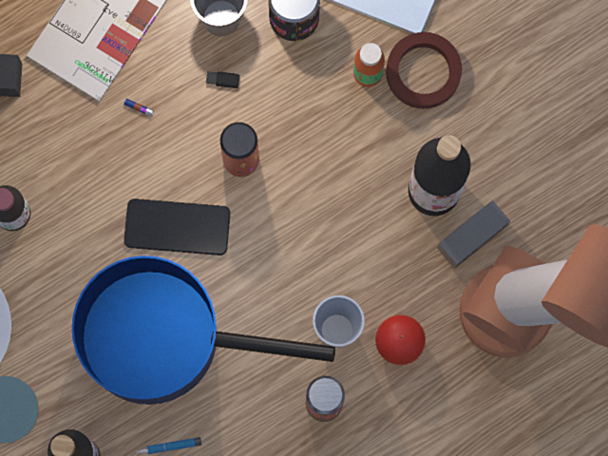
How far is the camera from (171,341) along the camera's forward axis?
2.986 metres

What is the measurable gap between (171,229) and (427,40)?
464mm

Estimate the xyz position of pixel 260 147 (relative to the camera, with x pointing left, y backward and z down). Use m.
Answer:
(0.063, -3.040, -0.117)

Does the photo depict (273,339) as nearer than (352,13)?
Yes

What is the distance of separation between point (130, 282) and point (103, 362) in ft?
0.399

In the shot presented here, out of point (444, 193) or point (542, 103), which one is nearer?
point (444, 193)

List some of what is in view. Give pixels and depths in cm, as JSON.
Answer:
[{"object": "plug", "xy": [223, 79], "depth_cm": 304.5}, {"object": "marker", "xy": [171, 446], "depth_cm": 295.1}]

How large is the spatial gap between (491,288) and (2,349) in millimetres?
705

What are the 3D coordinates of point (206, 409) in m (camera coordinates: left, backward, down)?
(0.139, -2.973, 0.260)

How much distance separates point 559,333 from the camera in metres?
2.995

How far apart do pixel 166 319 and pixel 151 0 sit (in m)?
0.474

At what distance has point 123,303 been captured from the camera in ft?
9.825

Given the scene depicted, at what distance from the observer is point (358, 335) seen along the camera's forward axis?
2884mm

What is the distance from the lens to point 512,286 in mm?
2744

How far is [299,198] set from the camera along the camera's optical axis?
3.027m

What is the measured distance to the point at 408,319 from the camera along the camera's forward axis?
9.652ft

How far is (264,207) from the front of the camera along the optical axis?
302.5 cm
